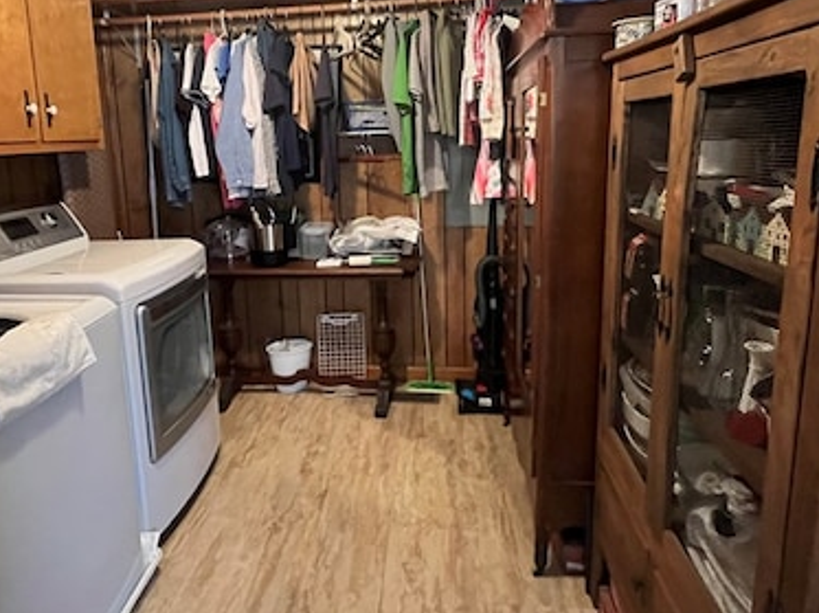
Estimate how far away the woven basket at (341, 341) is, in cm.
322.1
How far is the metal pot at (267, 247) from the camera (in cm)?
290.0
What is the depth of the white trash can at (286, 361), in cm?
311.7
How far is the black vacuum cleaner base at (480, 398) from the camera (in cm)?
287.5
